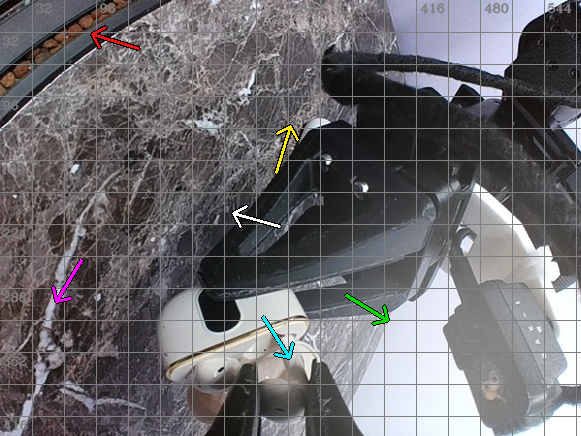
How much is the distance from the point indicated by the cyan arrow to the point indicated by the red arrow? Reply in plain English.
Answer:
Around 17.2 cm, point to point.
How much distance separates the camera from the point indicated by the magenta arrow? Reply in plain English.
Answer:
That's 12.9 cm.
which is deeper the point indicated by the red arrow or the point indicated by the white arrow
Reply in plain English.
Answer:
The point indicated by the white arrow is deeper.
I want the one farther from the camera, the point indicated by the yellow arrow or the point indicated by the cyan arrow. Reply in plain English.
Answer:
The point indicated by the yellow arrow lies farther out.
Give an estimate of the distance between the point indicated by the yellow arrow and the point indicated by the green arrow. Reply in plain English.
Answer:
Roughly 54.9 cm in a straight line.
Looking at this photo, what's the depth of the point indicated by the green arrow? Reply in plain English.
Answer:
Maybe 65.3 cm.
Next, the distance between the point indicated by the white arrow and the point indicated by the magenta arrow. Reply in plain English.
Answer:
13.5 cm
